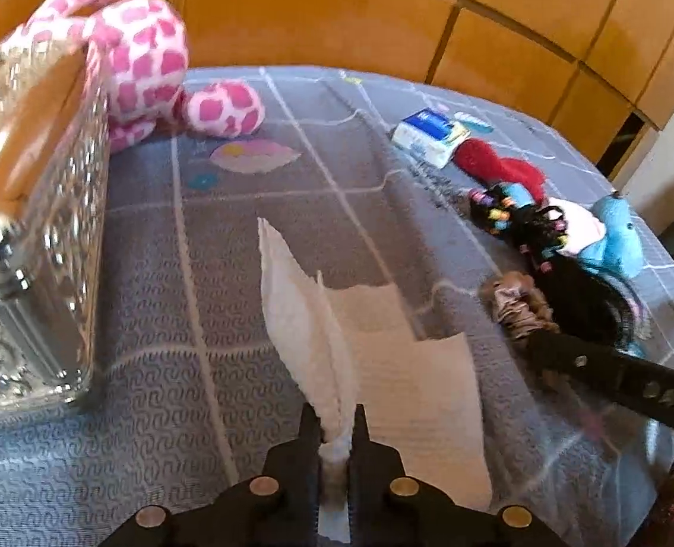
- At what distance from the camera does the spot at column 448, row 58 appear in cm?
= 49.5
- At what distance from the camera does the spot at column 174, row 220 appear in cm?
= 18.6
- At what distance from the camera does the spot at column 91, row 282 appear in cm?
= 11.1
